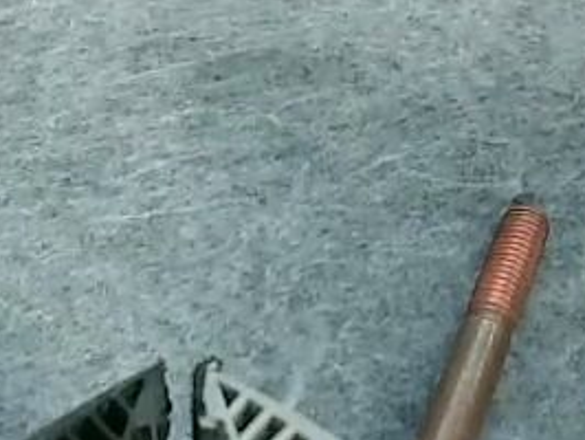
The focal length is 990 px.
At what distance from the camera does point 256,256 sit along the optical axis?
0.643ft

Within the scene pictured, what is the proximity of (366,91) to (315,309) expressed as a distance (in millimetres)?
54

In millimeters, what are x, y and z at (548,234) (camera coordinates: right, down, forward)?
(51, 3, 201)

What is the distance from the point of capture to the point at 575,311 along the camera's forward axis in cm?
19.5

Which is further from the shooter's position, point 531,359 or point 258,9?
point 258,9

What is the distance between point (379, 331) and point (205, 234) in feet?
0.129

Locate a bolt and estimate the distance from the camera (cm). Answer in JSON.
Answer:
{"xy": [473, 375], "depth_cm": 17.7}

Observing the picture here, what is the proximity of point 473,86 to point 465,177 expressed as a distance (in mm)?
24

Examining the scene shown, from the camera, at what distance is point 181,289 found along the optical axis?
0.627 feet

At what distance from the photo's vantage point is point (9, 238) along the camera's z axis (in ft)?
0.635

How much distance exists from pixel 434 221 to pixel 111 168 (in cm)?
6.7

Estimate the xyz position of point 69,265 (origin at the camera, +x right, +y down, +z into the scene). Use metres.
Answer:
(-0.044, 0.009, 0.192)

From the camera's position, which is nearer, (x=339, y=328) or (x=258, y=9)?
(x=339, y=328)

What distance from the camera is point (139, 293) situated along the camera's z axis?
0.623ft

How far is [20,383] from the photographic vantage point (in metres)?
0.179

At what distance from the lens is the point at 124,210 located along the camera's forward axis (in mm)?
199

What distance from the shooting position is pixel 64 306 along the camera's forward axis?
18.7 centimetres

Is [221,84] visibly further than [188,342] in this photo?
Yes
